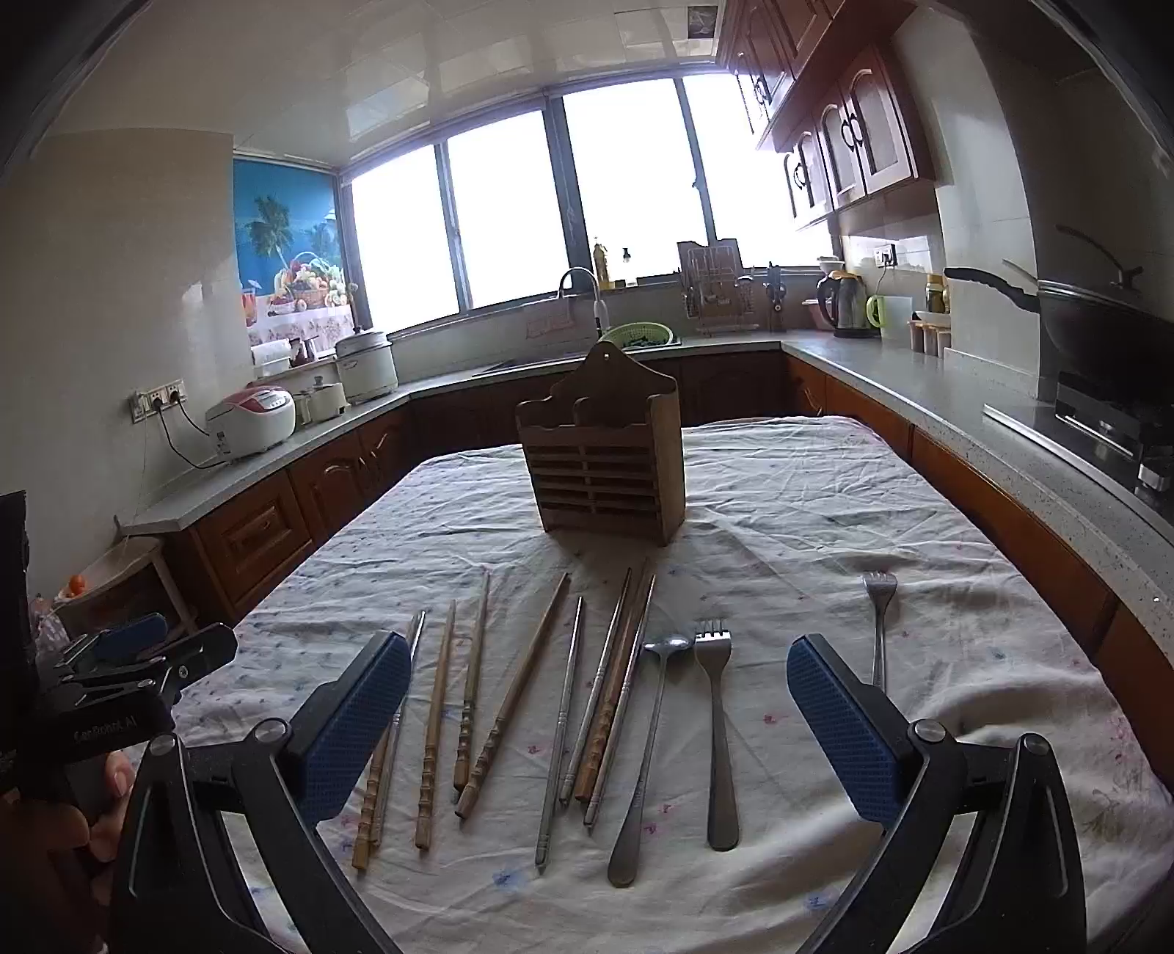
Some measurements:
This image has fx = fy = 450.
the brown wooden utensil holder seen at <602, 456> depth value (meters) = 0.417
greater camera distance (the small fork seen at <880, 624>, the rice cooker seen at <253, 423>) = rice cooker
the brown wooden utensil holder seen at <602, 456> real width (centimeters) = 15.9
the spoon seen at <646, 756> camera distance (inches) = 8.6
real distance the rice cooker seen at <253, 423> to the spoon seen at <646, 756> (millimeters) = 1480
